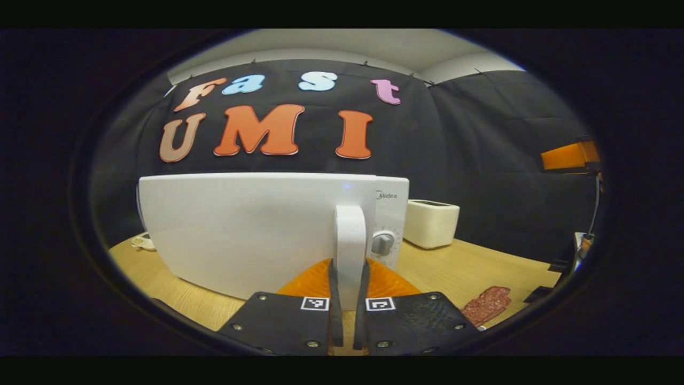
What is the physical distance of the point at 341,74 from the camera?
0.695 meters

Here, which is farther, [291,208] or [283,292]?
[291,208]

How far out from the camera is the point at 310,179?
130mm

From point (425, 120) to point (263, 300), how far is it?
1.038 m

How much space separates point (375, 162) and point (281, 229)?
2.138 ft

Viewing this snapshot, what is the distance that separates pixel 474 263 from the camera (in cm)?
26.3

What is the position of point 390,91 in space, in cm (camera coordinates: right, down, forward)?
(27.2, -66.0, 75.3)

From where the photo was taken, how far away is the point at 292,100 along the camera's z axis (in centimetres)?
62.7

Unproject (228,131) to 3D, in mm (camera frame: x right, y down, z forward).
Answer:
(-486, -315, 566)

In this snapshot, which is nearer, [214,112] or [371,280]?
[371,280]

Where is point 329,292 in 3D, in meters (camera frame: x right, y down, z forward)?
(-0.007, 0.062, 0.083)

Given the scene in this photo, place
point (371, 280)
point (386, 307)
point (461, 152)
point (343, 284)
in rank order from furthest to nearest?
point (461, 152) → point (343, 284) → point (371, 280) → point (386, 307)

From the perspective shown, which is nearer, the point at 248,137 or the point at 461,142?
the point at 248,137

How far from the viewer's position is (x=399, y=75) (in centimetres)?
80.1

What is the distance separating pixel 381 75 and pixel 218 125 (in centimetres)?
93.5

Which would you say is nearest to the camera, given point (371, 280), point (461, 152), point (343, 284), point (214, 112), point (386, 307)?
point (386, 307)

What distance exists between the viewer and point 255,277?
13.9 cm

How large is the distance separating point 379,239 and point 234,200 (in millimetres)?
158

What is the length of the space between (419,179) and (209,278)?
2.719 ft

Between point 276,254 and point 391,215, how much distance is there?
0.444ft

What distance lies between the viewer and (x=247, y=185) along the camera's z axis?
125 mm

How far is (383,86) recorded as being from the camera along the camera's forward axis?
74.6 cm

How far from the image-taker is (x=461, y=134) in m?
0.818
